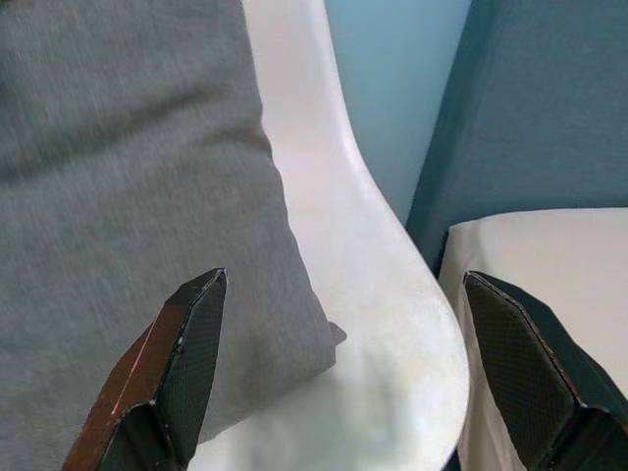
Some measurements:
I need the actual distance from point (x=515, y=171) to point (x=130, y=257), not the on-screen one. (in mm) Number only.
462
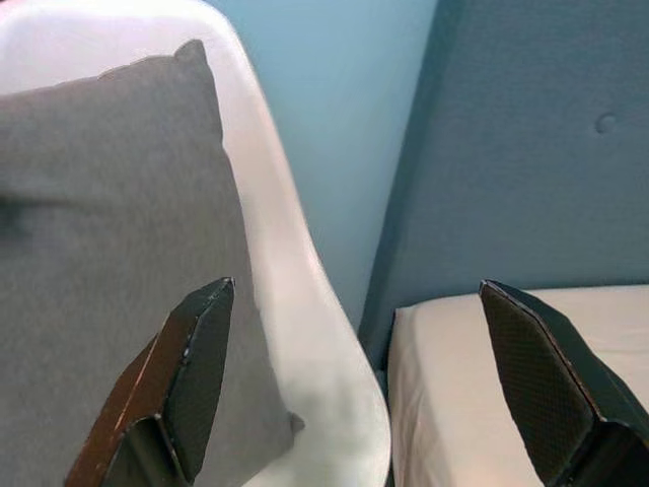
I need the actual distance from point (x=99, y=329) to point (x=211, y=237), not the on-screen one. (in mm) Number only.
79
